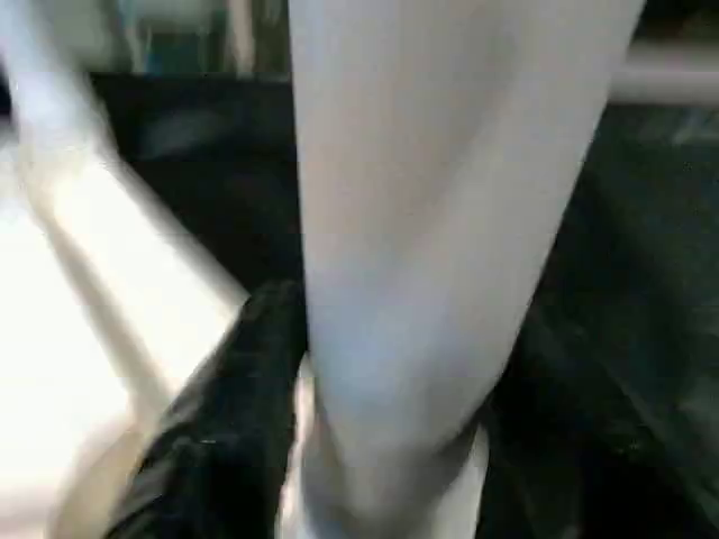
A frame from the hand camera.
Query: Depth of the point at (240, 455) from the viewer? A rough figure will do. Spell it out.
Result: six centimetres
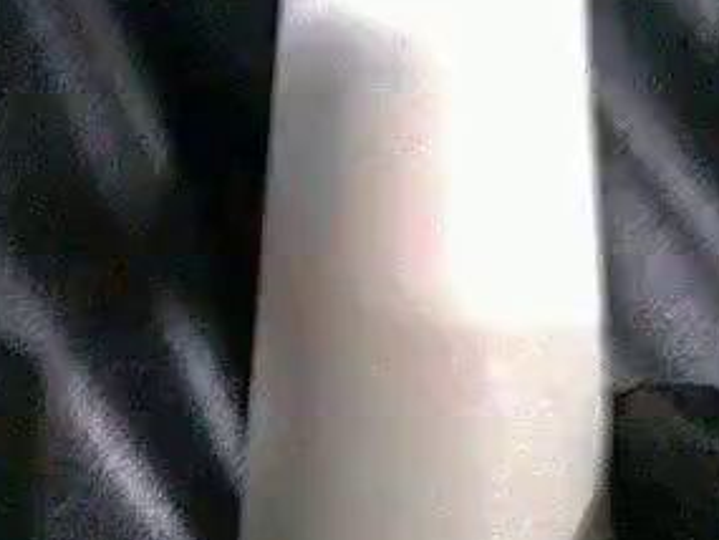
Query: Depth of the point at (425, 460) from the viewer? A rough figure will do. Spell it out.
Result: nine centimetres
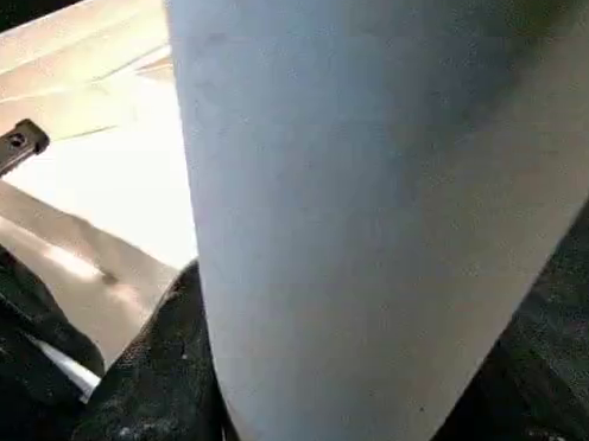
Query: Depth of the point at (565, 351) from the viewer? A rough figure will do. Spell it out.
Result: twenty-one centimetres
